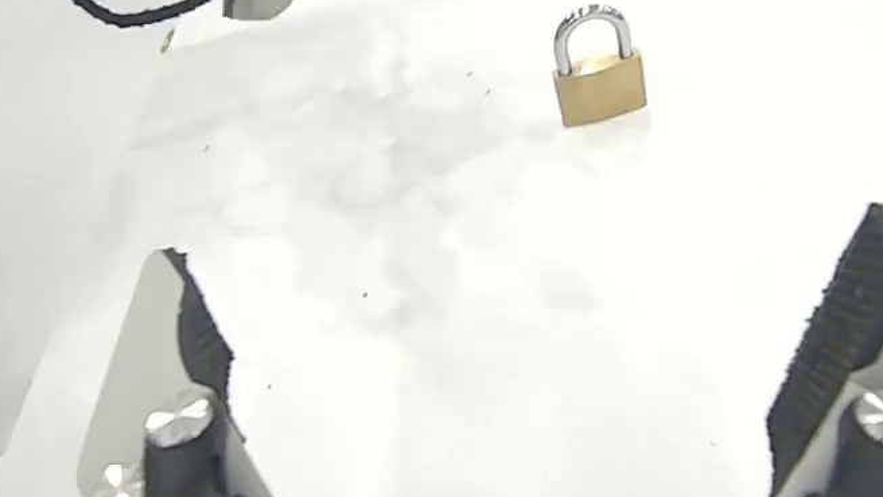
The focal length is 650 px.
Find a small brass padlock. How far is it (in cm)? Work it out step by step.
Location: (598, 88)
Edge pixels: (554, 71), (639, 54)
Span in pixels = √((639 - 554)² + (71 - 54)²) = 87 px
Physical span ≈ 4.2 cm
Distance from the camera = focal length × physical span / span in pixels = 650 × 4.2 / 87 = 31.4 cm
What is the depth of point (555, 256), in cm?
28.4
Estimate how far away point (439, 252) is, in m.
0.303
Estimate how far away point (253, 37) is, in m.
0.504
